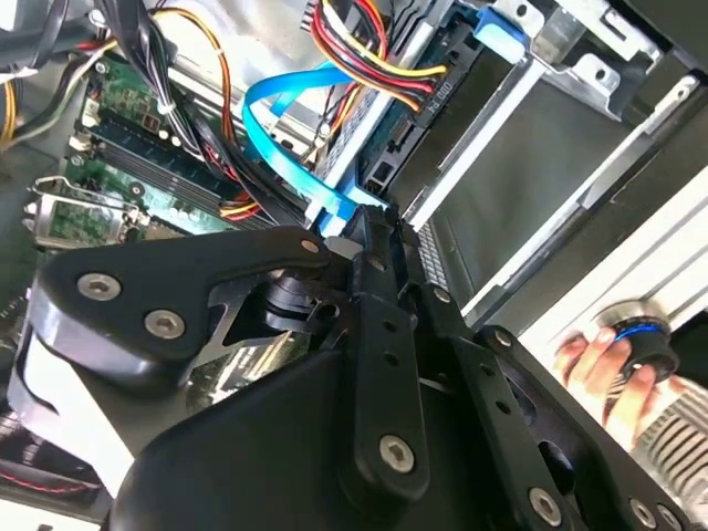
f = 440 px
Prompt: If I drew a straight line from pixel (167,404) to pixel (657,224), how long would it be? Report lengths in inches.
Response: About 16.2 inches.

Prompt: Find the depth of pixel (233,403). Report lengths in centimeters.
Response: About 6.7 centimeters.

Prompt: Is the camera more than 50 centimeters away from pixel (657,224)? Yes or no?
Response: No.

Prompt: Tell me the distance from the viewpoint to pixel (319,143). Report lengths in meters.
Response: About 0.250 meters.

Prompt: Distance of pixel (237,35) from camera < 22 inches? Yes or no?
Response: Yes.

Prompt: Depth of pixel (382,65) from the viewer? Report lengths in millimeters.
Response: About 151 millimeters.

